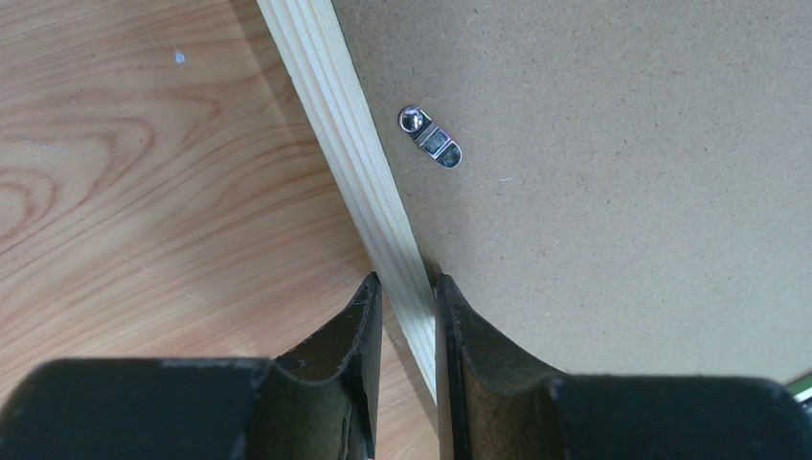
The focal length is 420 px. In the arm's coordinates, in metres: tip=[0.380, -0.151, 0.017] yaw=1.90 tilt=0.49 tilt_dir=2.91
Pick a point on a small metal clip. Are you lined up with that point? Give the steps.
Small metal clip: pixel (424, 131)
Spot straight below the gripper: (409, 282)
Offset right in the image ≈ 0.005 m
Offset up in the image ≈ 0.053 m
Image right, in the arm's axes = (cos(yaw), sin(yaw)) = (cos(1.90), sin(1.90)) = (-0.323, 0.946)
Image up, in the arm's axes = (-sin(yaw), cos(yaw)) = (-0.946, -0.323)
Move = offset right × image right + offset up × image up = 0.005 × (-0.323, 0.946) + 0.053 × (-0.946, -0.323) = (-0.052, -0.012) m
Goal = tip + move = (0.380, -0.151) + (-0.052, -0.012) = (0.328, -0.163) m
Length of the move = √((-0.052)² + (-0.012)²) = 0.053 m
Lined up (within 0.02 m)? 0.053 ≥ 0.02, so no
